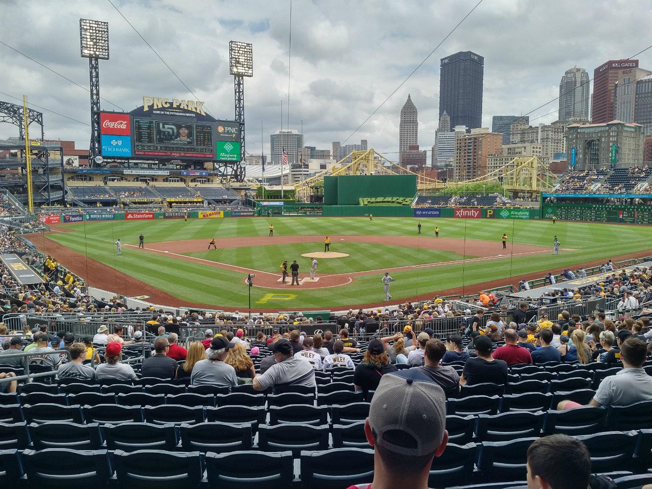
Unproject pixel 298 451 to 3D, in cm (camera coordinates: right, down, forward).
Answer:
(-28, 213, 494)

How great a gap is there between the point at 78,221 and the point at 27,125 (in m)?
14.0

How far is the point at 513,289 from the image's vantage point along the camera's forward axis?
2533 centimetres

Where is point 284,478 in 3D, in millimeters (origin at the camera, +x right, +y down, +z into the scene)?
(-361, 2012, 4133)

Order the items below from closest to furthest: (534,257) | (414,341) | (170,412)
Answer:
1. (170,412)
2. (414,341)
3. (534,257)

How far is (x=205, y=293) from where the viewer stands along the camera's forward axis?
25781 millimetres

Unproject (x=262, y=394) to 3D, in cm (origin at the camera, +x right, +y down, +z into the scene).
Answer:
(-89, 210, 675)

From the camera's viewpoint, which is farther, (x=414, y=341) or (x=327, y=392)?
(x=414, y=341)

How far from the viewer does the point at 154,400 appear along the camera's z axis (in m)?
6.30

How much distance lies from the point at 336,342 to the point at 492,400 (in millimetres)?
3909

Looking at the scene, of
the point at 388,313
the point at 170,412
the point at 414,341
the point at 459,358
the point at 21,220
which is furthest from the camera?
the point at 21,220

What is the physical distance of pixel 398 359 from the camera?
27.2 ft

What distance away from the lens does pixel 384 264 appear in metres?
33.8

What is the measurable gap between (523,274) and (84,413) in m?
28.6

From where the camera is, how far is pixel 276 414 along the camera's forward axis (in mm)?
5562

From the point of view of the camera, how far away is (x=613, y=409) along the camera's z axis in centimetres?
512

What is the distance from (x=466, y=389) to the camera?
252 inches

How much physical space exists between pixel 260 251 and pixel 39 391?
32718mm

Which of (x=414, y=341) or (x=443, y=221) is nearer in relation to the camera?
(x=414, y=341)

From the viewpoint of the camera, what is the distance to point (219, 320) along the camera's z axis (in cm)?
1823

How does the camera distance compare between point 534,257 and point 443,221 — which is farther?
point 443,221

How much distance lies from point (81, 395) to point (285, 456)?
12.2 feet

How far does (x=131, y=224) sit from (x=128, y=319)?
1931 inches
